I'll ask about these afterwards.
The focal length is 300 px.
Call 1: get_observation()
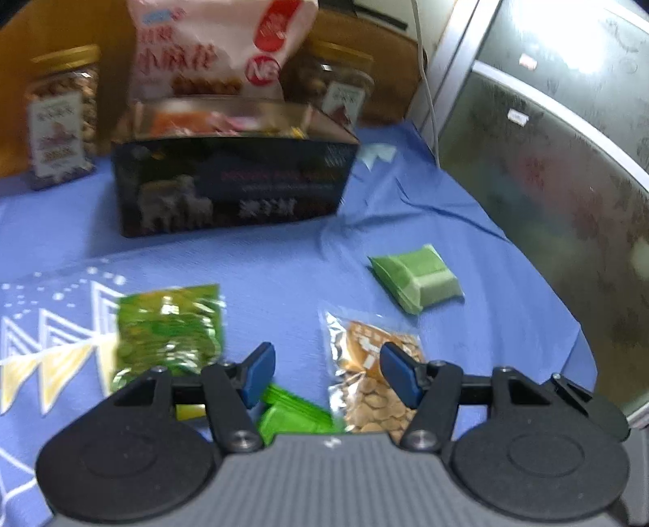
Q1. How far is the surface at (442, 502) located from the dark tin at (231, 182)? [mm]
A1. approx. 232 mm

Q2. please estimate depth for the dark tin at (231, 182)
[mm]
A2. approx. 217 mm

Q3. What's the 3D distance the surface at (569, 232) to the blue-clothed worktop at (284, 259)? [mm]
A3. approx. 480 mm

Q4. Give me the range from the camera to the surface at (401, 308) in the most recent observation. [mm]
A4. approx. 236 mm

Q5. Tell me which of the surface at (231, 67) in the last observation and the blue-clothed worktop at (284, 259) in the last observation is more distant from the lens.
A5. the surface at (231, 67) in the last observation

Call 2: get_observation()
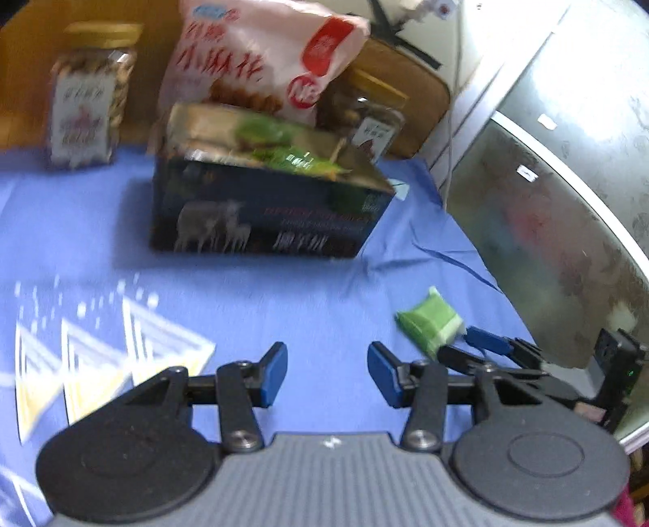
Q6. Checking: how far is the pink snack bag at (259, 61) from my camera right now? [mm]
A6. approx. 259 mm

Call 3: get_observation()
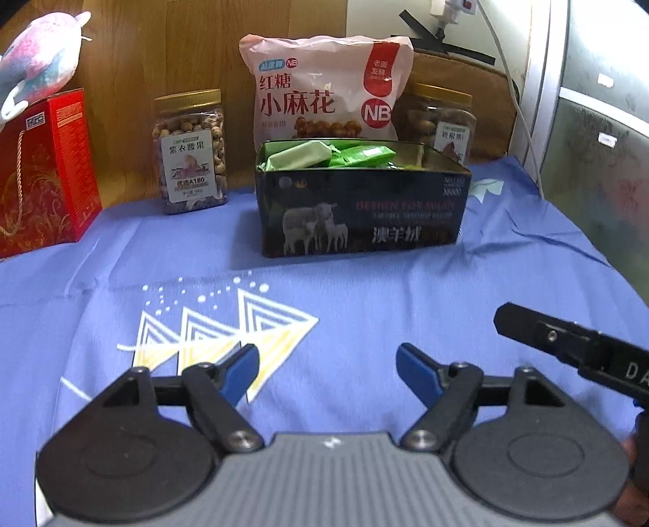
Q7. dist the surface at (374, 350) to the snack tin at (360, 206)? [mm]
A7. approx. 127 mm

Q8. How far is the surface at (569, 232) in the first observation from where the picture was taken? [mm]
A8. approx. 398 mm

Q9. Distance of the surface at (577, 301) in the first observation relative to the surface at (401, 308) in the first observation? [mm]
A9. approx. 420 mm

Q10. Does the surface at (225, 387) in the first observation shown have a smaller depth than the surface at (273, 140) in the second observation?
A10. yes

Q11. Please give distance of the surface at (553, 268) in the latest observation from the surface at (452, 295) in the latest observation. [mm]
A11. approx. 167 mm

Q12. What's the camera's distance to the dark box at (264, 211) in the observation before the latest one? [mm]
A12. approx. 220 mm

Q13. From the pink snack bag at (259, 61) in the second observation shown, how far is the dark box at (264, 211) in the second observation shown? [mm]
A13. approx. 191 mm

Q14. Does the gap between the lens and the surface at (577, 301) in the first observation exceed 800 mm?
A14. no

